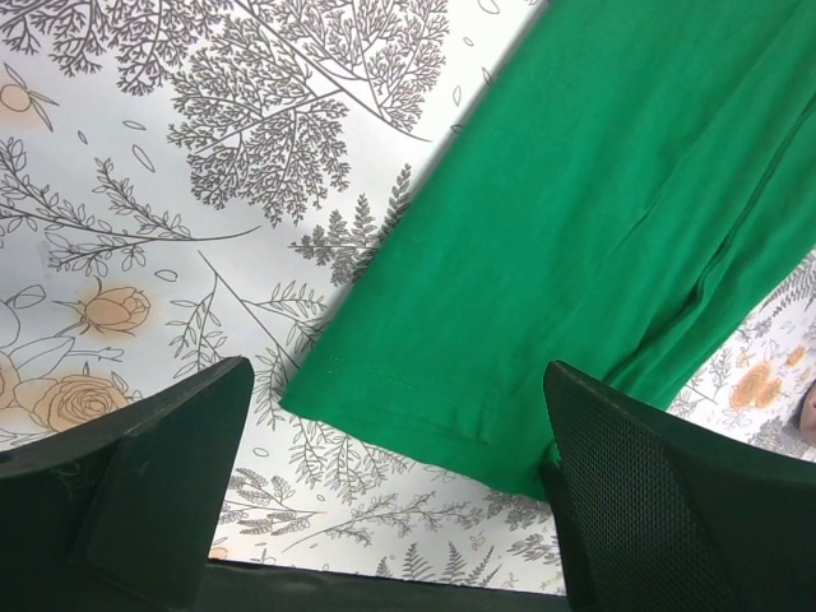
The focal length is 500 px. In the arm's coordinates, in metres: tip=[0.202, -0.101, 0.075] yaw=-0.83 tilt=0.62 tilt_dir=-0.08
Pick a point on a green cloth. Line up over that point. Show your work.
Green cloth: at (621, 198)
Where the gripper would land: (322, 293)
Gap right in the picture ≈ 0.150 m
Gap up in the picture ≈ 0.024 m
Picture right, in the arm's axes = (cos(yaw), sin(yaw)) = (cos(-0.83), sin(-0.83)) = (0.675, -0.738)
Picture up, in the arm's axes = (-sin(yaw), cos(yaw)) = (0.738, 0.675)
Move = gap right × picture right + gap up × picture up = 0.150 × (0.675, -0.738) + 0.024 × (0.738, 0.675) = (0.119, -0.094) m
New position = tip + move = (0.202, -0.101) + (0.119, -0.094) = (0.321, -0.195) m
Length of the move = √(0.119² + (-0.094)²) = 0.152 m
Already lined up (within 0.02 m)? 0.152 ≥ 0.02, so no
